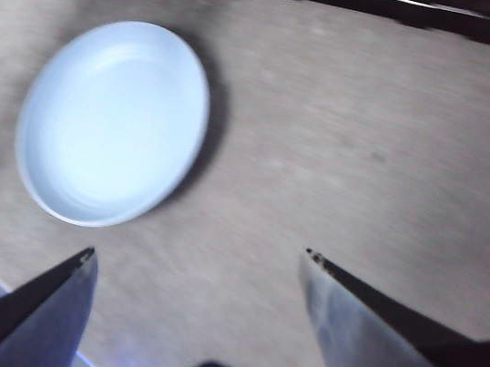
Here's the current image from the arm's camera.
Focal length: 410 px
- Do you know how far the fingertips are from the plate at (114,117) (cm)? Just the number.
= 29.7
